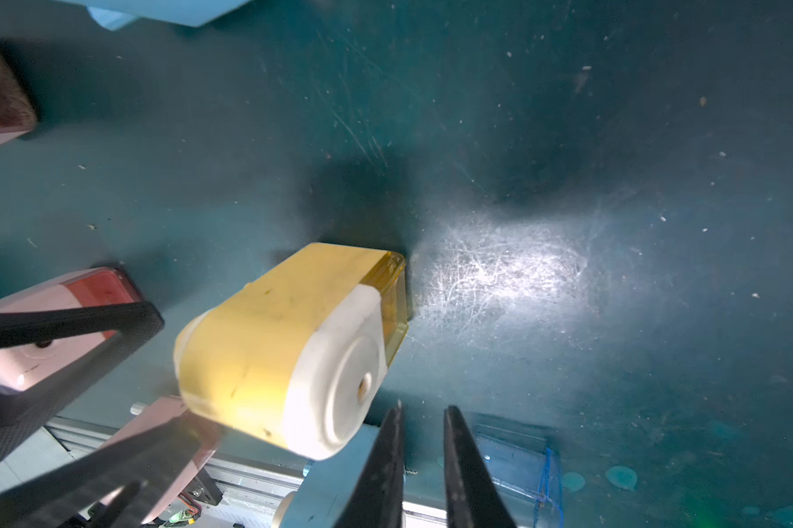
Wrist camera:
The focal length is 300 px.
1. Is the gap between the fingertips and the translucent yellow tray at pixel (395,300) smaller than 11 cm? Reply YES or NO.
YES.
